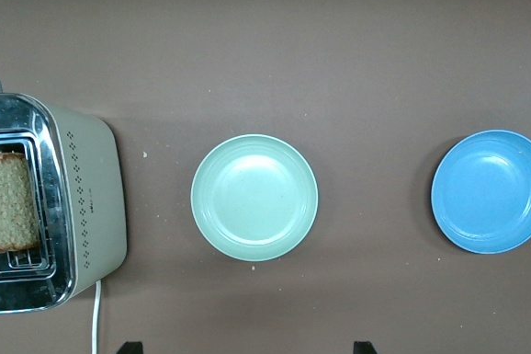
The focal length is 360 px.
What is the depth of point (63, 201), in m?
0.401
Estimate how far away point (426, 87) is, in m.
0.560
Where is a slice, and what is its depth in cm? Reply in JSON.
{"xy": [6, 223], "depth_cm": 37.7}
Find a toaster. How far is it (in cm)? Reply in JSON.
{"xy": [68, 146], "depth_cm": 41.2}
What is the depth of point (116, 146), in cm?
56.2
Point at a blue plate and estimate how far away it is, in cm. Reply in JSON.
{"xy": [492, 183], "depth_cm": 56.9}
